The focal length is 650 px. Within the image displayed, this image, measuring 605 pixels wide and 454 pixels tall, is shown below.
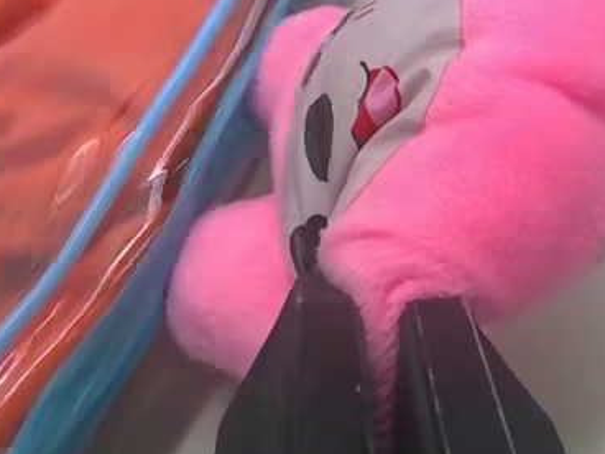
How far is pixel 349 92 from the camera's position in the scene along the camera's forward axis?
10.7 cm

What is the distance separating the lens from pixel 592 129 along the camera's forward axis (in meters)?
0.09

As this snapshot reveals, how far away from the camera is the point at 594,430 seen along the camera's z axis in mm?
143

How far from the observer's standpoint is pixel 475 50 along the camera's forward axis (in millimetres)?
92

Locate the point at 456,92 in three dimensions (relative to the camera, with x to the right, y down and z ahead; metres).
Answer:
(0.022, -0.019, 0.091)

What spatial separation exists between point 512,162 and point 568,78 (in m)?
0.02

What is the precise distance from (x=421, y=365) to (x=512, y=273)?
0.02 m

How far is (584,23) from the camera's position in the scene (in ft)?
0.30

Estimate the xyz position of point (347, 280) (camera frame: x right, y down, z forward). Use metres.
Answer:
(0.005, 0.006, 0.078)

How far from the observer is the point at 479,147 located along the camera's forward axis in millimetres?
85

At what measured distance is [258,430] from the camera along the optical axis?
0.06 meters

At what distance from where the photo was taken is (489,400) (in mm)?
65

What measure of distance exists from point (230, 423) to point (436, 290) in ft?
0.09

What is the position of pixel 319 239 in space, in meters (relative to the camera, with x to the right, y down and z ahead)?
(0.003, 0.002, 0.095)

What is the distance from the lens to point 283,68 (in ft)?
0.44

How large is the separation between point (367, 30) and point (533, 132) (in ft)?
0.12

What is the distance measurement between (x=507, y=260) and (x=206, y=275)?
58 mm
